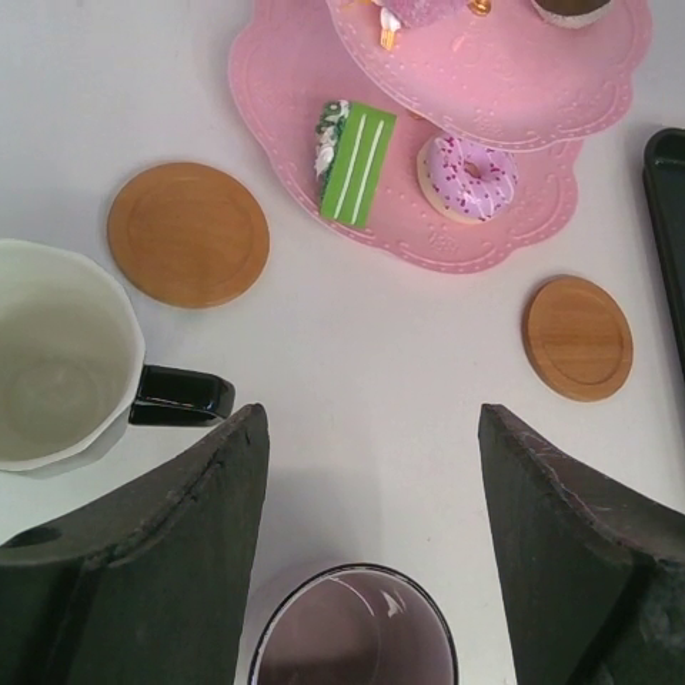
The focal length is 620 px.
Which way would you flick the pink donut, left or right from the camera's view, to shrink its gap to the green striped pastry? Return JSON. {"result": "left"}
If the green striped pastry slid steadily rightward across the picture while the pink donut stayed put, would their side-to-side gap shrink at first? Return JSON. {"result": "yes"}
